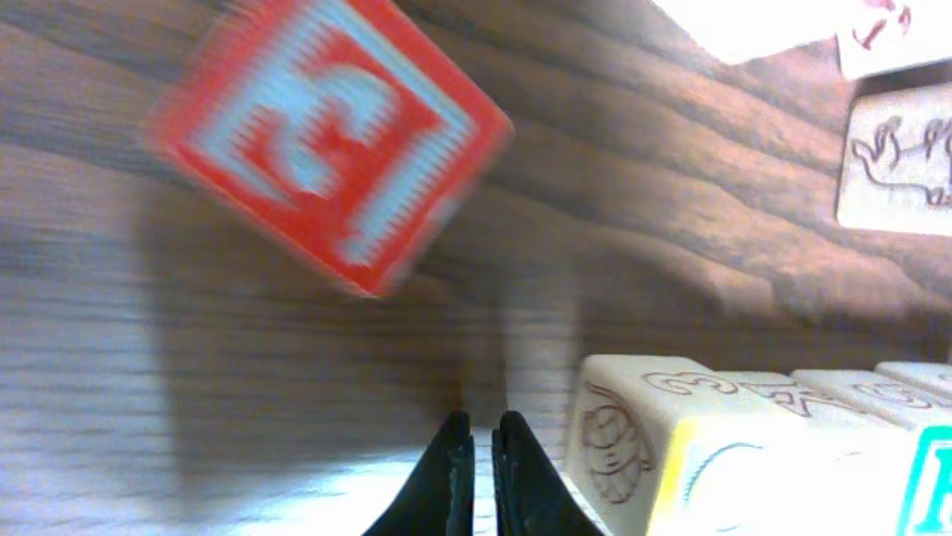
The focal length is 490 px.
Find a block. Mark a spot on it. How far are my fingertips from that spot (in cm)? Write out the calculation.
Where the fingertips would meet: at (474, 439), depth ~ 9.5 cm
Block: at (897, 158), depth ~ 10.4 cm
Forward = object depth - fingertip depth = 10.4 - 9.5 = 0.9 cm
Right of the fingertips ~ 9.2 cm
Down from the fingertips ~ -5.8 cm
Straight-line distance = sqrt(forward**2 + right**2 + down**2) = sqrt(0.9**2 + 9.2**2 + (-5.8)**2) = 10.9 cm
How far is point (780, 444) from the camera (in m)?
0.08
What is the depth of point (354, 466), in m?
0.09
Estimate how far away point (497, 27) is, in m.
0.09
